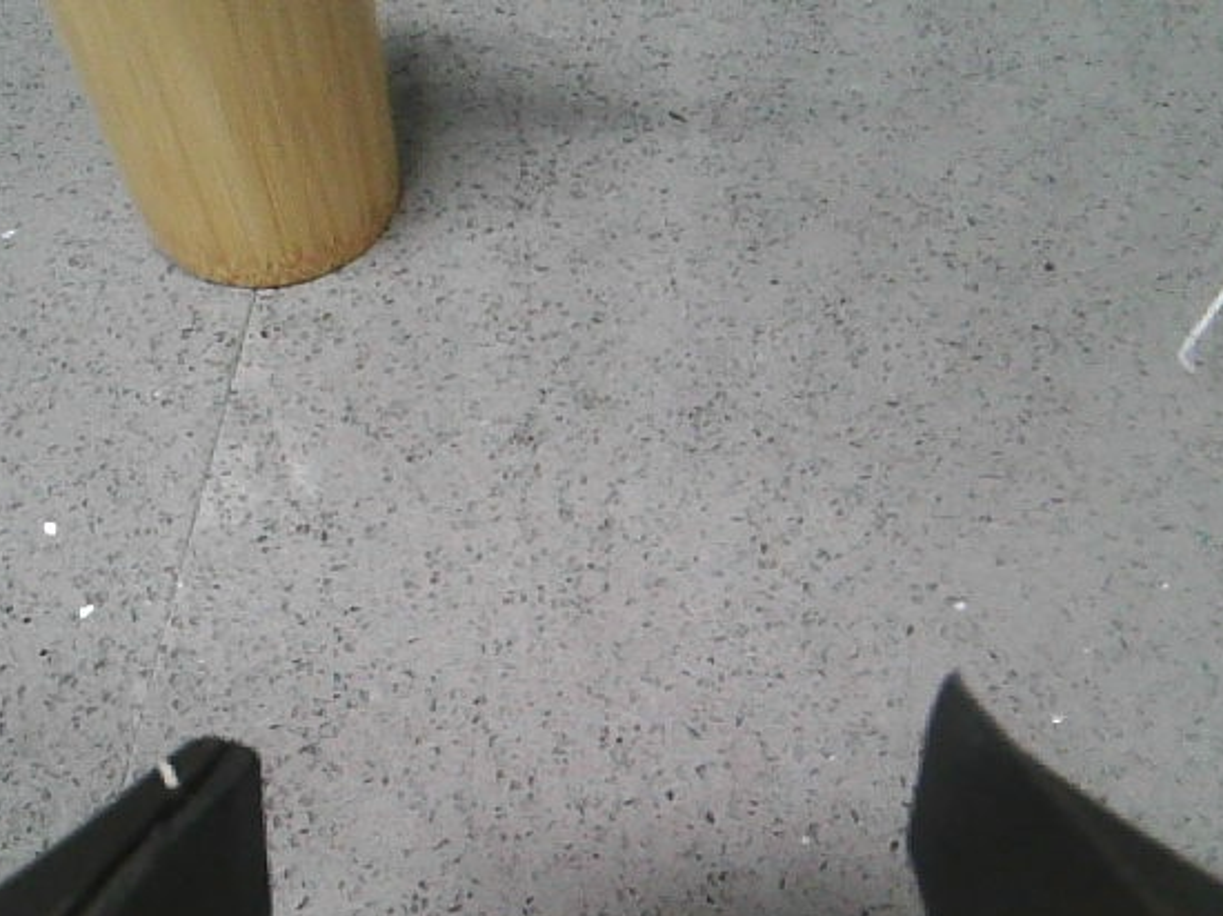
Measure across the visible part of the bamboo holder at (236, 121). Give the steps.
Actual size ~ 7.9 cm
Edge pixels: (107, 144), (396, 144)
Apparent size = 396 - 107 = 289 px
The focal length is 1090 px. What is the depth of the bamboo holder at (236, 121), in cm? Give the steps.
Depth = focal length * actual size / apparent size = 1090 * 7.9 / 289 = 29.8 cm
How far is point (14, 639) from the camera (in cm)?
27.5
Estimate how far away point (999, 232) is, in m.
0.340
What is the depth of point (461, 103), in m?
0.368
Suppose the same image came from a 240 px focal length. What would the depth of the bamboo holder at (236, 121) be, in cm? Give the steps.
Depth = focal length * actual size / apparent size = 240 * 7.9 / 289 = 6.6 cm
